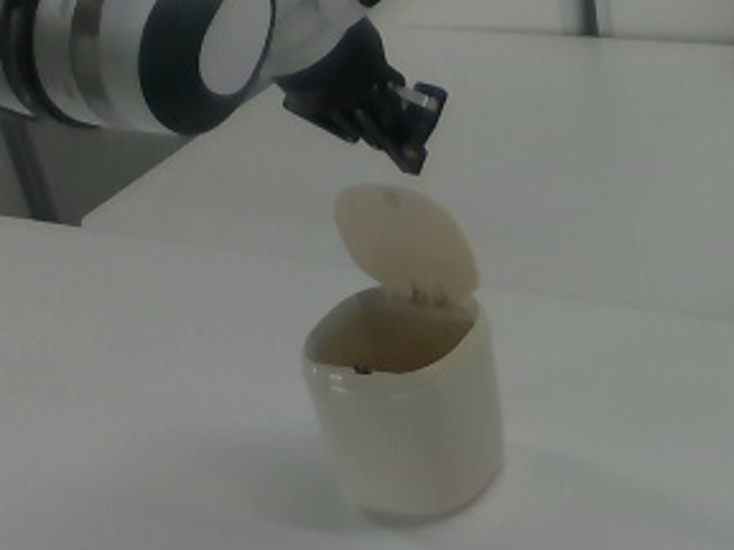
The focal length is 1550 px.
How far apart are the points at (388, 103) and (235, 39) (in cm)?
19.0
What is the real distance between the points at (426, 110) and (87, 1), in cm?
26.1
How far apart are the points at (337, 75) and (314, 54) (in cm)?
3.3
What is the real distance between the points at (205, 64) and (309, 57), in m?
0.127
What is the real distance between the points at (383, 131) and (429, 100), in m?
0.047
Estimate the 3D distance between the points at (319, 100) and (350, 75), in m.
0.028
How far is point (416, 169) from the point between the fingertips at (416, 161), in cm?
1.3
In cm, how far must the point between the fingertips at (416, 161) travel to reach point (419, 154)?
2.5
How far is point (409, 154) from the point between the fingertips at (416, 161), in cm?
2.6
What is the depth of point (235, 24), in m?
0.863
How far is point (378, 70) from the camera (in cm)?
102.3
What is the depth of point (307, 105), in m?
1.023
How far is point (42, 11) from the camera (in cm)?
86.0
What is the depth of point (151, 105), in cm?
84.9
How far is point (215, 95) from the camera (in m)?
0.863
